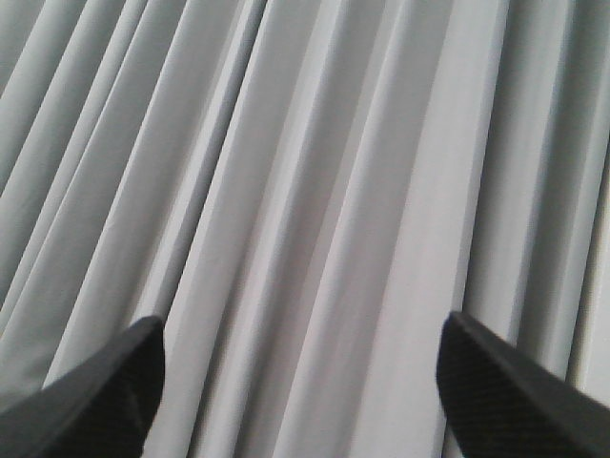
Along the viewing axis, point (89, 97) lies beyond point (595, 225) by 0.20 meters.
Point (596, 425) sits 0.07 meters from the camera.
Looking at point (147, 285) and point (550, 301), what sits nearer the lens is point (550, 301).
Of point (309, 405) and point (118, 75), the more remote from the camera is point (118, 75).
